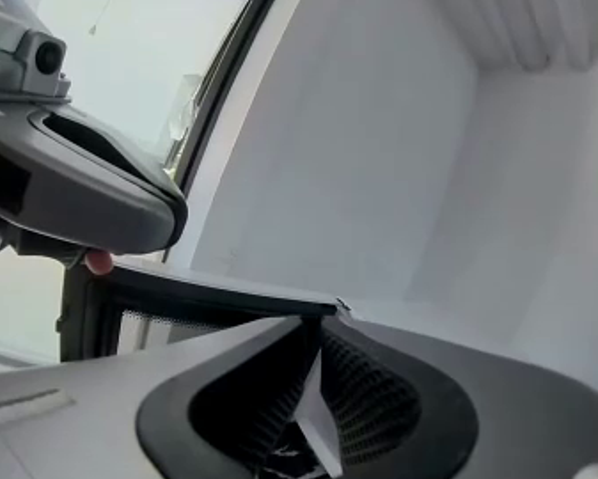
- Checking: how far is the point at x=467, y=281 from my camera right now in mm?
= 1033
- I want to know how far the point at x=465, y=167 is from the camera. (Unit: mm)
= 1089
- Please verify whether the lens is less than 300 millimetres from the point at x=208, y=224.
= no
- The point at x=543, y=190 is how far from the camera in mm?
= 797
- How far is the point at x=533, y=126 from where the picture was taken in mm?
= 828
